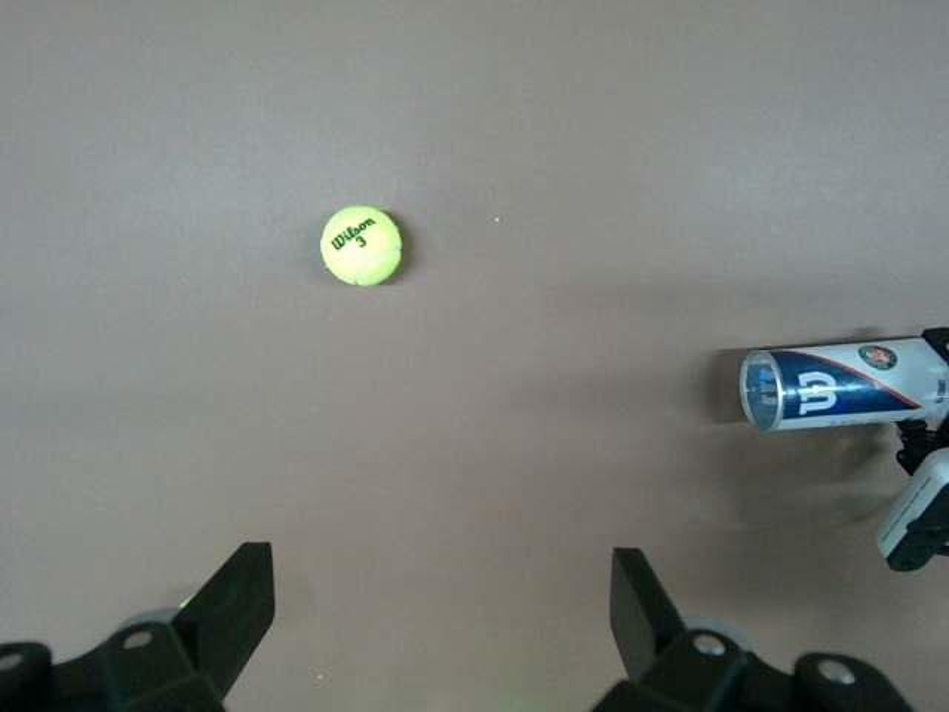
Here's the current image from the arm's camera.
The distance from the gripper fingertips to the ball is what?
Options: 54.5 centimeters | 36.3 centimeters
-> 36.3 centimeters
